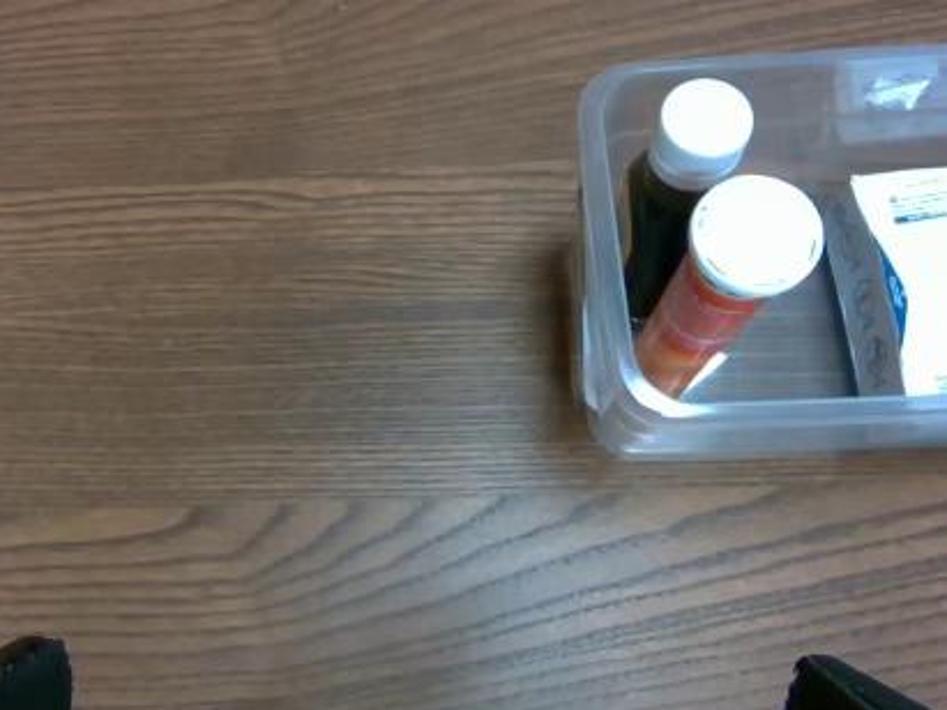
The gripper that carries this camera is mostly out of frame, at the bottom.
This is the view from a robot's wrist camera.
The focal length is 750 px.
gripper cam: up or down to line up with the container at pixel (x=865, y=111)?
A) down
B) up
B) up

Please report the left/right offset of the orange bottle from the gripper.
A) left: 87 millimetres
B) right: 87 millimetres
B) right: 87 millimetres

By how much, and which way, is the container at pixel (x=865, y=111) off to the side of the gripper?
A) right: 165 millimetres
B) left: 165 millimetres
A) right: 165 millimetres

In the wrist image, what vertical offset does the orange bottle have from the end effector's pointing axis?
A) up: 28 millimetres
B) down: 28 millimetres
A) up: 28 millimetres

What forward distance along the gripper's axis separates the fingertips from the container at pixel (x=865, y=111)?
A) 414 millimetres
B) 231 millimetres
C) 129 millimetres
B) 231 millimetres

how far till the fingertips are even with the orange bottle
A) 67 millimetres
B) 125 millimetres
B) 125 millimetres

